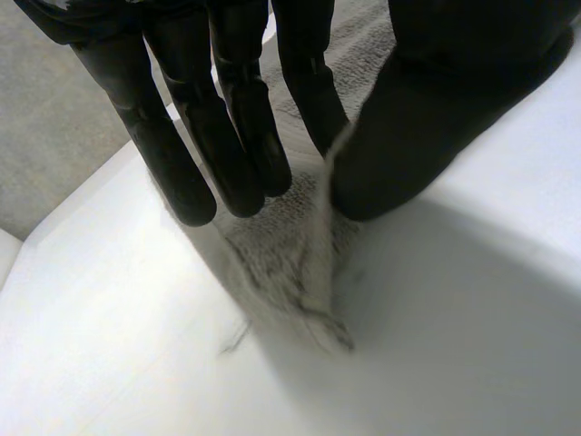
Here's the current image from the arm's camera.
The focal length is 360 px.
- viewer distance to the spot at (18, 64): 51.8 centimetres
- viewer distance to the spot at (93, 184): 55.3 centimetres
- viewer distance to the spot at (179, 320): 22.0 centimetres
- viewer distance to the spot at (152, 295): 24.8 centimetres
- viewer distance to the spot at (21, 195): 58.0 centimetres
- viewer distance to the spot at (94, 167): 61.1 centimetres
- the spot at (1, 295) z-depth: 43.8 centimetres
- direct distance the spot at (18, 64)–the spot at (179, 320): 53.3 centimetres
